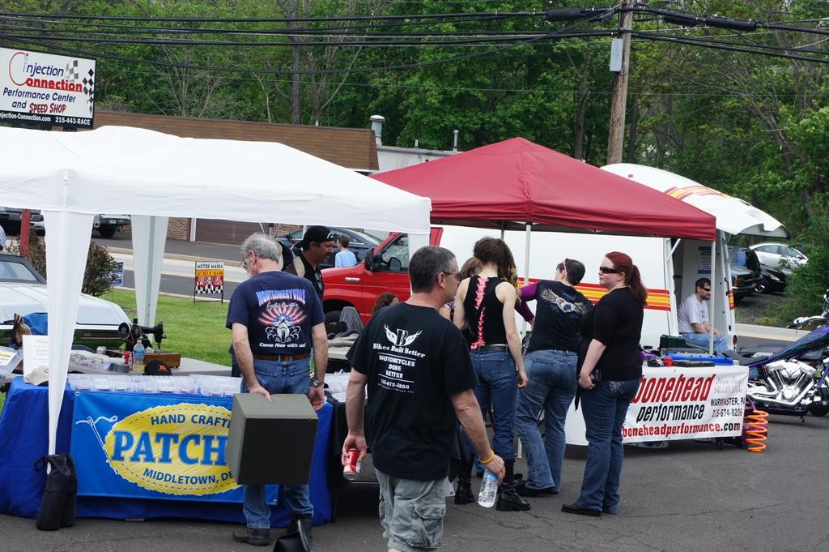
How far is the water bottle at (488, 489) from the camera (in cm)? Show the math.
Edges: (493, 473), (484, 507)
Real size ≈ 14.0 cm
Size in the image = sqrt((493 - 484)^2 + (507 - 473)^2) = 35 px
Focal length ≈ 1890 px
Distance = focal length * real size / size in the image = 1890 * 14.0 / 35 = 756.0 cm
